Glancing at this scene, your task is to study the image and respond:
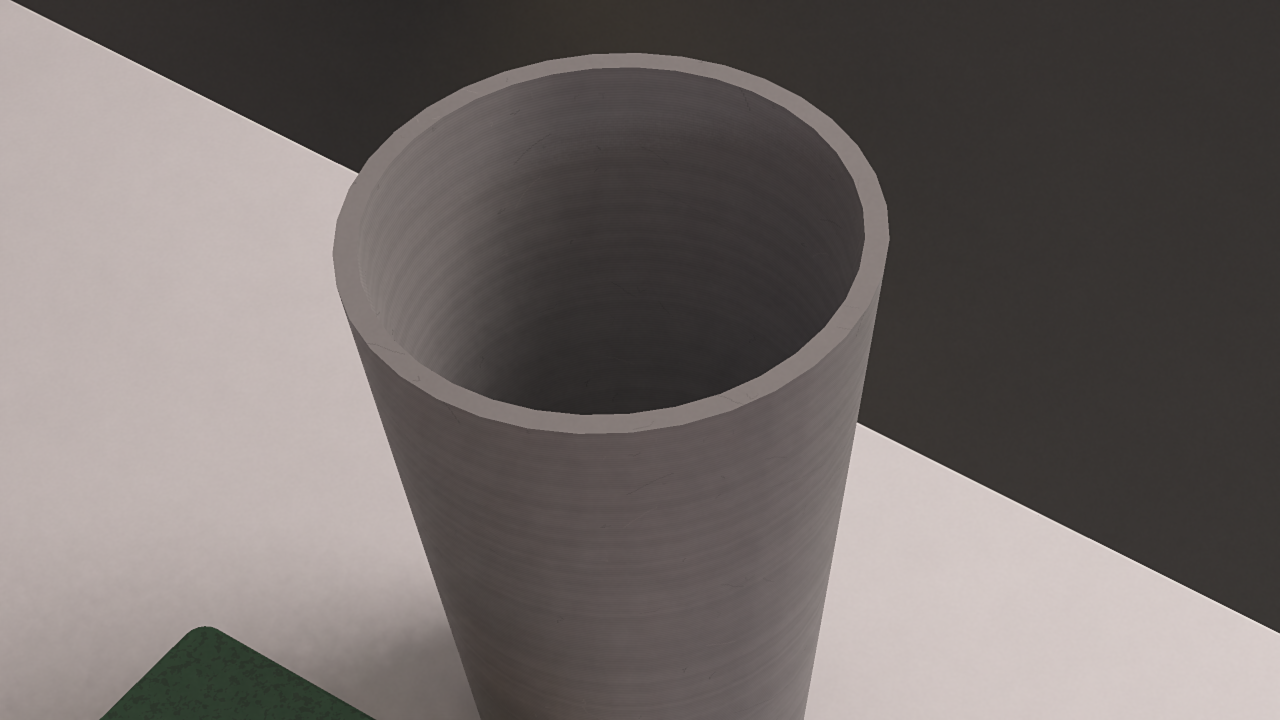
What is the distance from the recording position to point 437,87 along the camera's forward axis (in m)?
1.461

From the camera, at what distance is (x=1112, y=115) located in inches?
55.90

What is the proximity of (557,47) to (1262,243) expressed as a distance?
0.396 metres

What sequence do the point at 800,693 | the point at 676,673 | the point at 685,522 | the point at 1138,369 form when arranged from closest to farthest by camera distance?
the point at 685,522, the point at 676,673, the point at 800,693, the point at 1138,369

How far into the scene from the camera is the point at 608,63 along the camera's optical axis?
35.9 centimetres

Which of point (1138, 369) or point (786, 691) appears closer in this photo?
point (786, 691)

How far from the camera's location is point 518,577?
341 mm

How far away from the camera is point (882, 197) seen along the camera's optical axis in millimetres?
338

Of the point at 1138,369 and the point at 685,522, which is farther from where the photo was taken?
the point at 1138,369

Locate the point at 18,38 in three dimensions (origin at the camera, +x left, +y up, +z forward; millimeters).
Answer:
(120, 62, 523)

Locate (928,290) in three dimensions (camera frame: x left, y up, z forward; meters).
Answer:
(-0.142, 0.034, 1.335)

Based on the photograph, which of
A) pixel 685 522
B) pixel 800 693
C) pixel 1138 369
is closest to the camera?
pixel 685 522

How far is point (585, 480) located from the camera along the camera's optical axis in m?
0.320

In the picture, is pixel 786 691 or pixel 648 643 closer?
pixel 648 643

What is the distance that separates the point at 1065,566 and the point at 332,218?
14.8cm

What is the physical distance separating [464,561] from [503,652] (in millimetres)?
19

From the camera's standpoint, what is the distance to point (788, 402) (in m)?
0.320

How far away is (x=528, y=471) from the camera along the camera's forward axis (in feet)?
1.052

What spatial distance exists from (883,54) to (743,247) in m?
1.109

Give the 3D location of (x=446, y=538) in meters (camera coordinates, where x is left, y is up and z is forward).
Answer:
(0.025, -0.023, 0.346)

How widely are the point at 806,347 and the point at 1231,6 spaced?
1.213 m

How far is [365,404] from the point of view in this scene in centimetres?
45.0

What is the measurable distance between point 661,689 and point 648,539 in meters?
0.035
